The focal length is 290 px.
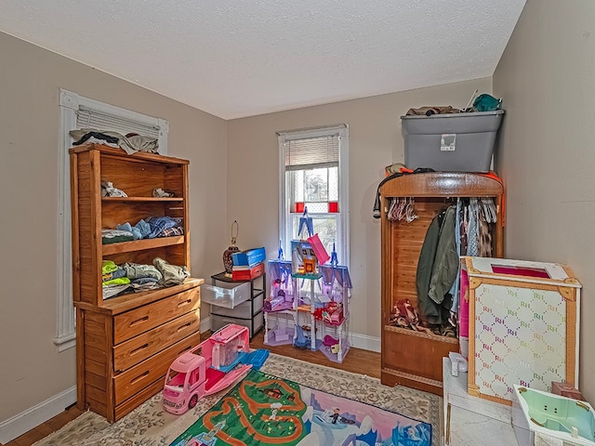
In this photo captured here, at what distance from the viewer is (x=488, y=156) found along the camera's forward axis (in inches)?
80.4

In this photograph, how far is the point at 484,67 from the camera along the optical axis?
2.29m

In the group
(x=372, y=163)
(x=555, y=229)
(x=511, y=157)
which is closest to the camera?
(x=555, y=229)

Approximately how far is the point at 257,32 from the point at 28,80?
153 centimetres

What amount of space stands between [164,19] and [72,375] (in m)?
2.49

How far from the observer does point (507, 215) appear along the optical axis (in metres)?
1.94

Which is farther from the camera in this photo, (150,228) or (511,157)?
(150,228)

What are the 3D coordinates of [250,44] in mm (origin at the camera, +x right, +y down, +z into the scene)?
(-307, -1172, 1922)

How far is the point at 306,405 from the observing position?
2.11 m

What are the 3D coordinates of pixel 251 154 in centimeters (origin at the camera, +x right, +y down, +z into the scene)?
(-55, -82, 351)

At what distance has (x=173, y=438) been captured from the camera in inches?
71.4

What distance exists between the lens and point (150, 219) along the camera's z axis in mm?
2557

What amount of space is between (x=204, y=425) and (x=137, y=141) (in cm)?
207

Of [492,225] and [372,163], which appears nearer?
[492,225]

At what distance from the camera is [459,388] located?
1192 millimetres

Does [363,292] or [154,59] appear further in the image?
[363,292]

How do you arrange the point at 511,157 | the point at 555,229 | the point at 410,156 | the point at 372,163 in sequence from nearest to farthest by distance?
the point at 555,229 < the point at 511,157 < the point at 410,156 < the point at 372,163

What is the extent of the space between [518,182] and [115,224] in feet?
9.46

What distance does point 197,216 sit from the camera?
326 cm

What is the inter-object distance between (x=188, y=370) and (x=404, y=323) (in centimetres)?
163

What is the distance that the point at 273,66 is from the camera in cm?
223

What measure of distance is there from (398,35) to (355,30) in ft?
0.95

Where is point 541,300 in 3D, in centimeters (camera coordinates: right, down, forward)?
(87, 28, 105)
